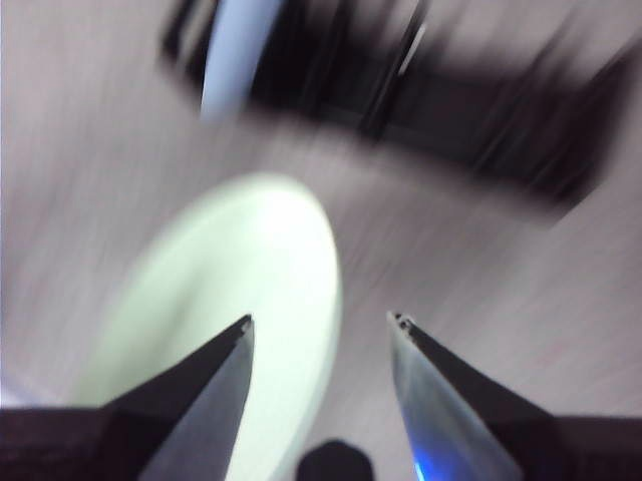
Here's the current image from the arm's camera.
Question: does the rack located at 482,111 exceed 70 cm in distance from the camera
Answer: Nope.

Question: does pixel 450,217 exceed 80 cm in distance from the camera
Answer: Nope.

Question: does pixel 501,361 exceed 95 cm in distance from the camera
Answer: Nope.

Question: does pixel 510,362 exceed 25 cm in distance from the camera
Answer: Yep.

